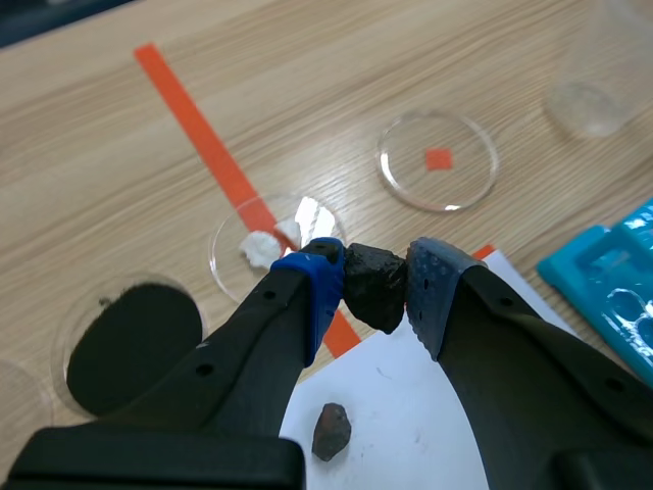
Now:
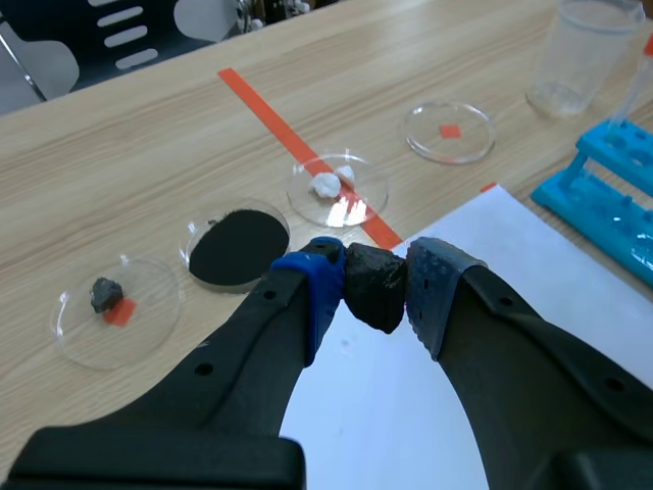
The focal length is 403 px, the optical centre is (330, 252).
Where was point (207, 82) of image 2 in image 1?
[118, 66]
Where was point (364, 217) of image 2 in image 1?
hidden
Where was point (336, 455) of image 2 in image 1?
out of view
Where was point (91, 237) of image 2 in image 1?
out of view
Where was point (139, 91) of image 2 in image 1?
[21, 77]
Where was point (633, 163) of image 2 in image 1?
out of view
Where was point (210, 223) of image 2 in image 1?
[102, 303]
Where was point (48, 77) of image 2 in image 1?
out of view
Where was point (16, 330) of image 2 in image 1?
out of view
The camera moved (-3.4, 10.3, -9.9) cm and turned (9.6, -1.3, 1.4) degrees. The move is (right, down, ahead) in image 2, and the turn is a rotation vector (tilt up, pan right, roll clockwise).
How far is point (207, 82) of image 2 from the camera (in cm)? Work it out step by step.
In image 1: (118, 66)
Lens distortion: small
With the camera's turn undone = (118, 66) rotated by (-9.6, 1.3, -1.4) degrees = (138, 149)
Shift in x = 138 - 207 = -69 px
Pixels from centre = 138 - 330 = -192 px
Depth = (focal length * move right - pixels from centre * move ahead) / shift = (403 * (-3.4) - (-192) * (-9.9)) / (-69) = (-1370.2 - 1900.8) / (-69) = -3271 / (-69) = 47.4 cm
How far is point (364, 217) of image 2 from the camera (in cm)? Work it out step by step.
In image 1: hidden, so can't triangulate
Depth by eye: about 34.9 cm
